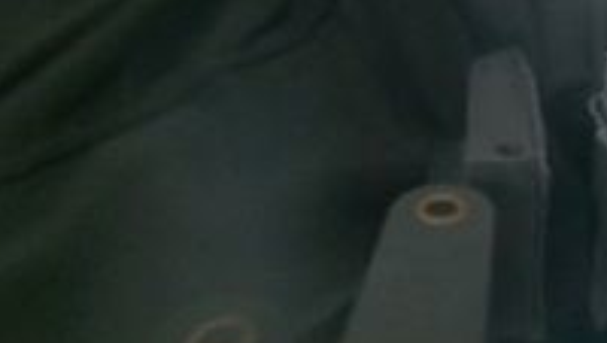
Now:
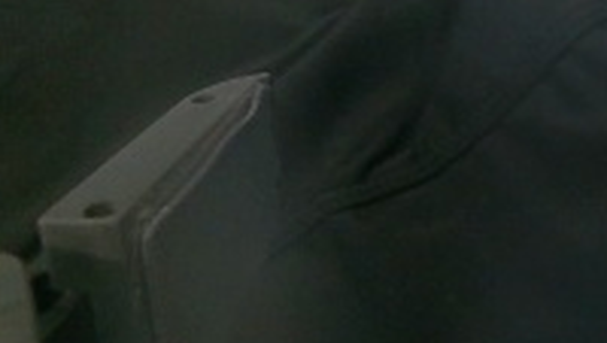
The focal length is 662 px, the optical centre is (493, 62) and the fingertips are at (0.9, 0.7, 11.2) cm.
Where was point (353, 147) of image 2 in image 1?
[240, 20]
